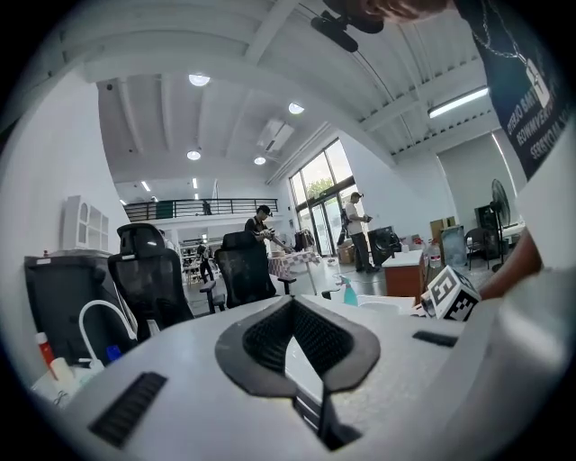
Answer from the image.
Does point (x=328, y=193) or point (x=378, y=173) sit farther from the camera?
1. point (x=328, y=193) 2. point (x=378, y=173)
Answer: 1
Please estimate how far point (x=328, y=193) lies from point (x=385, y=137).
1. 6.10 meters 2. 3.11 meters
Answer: 2
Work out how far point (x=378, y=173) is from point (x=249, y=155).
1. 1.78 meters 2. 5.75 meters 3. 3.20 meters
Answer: 2
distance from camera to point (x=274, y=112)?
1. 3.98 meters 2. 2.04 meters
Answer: 1
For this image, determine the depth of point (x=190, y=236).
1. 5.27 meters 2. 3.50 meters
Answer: 1
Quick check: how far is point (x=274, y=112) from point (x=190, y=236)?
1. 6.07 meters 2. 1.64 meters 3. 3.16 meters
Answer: 1
